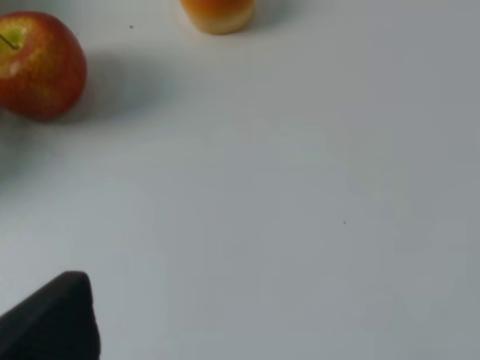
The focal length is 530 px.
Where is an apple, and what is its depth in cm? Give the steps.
Position in the image: (38, 65)
Opposite edges: (43, 13), (43, 120)
Size in pixels = 120 - 13 = 107 px
Real size ≈ 8.2 cm
Depth = focal length * real size / size in pixels = 530 * 8.2 / 107 = 40.6 cm
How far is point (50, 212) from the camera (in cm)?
40.1
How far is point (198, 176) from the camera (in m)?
0.416
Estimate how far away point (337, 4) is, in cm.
50.0
